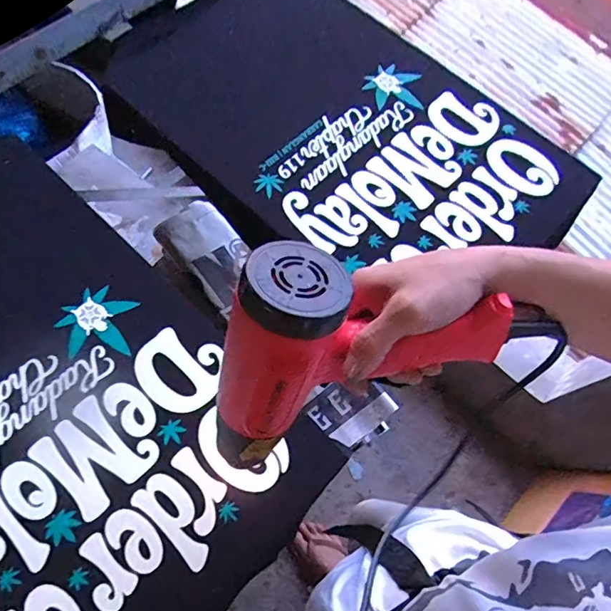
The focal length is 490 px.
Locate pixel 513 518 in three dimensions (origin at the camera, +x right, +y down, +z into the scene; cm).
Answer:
(61.1, 63.0, 142.9)

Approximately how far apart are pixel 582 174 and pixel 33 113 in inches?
54.91

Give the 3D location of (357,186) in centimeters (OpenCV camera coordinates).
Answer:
(7.0, -16.1, 68.3)

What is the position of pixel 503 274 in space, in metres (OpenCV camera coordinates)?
(0.131, -0.020, 0.334)

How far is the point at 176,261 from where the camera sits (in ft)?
3.31

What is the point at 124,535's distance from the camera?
1.544ft

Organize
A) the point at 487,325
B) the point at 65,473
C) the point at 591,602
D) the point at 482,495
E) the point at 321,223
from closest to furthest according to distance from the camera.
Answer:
1. the point at 591,602
2. the point at 487,325
3. the point at 65,473
4. the point at 321,223
5. the point at 482,495

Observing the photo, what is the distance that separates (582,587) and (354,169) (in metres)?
0.55

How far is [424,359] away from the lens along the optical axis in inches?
14.35

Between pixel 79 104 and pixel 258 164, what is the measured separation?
1.05m

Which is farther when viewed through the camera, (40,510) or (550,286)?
(40,510)

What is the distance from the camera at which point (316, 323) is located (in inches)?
11.11

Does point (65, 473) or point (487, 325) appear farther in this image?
point (65, 473)

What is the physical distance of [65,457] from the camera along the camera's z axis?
49.5 cm

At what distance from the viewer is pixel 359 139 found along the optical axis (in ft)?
2.38

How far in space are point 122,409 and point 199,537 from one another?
0.16 m

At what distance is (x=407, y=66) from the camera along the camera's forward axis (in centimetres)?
78.5

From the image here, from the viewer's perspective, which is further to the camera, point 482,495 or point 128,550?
point 482,495

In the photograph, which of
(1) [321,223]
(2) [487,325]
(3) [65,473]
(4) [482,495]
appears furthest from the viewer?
(4) [482,495]

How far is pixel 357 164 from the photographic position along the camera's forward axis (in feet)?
2.30

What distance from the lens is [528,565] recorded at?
1.106ft

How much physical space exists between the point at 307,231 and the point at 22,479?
43.7 centimetres

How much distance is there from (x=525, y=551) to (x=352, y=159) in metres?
0.53
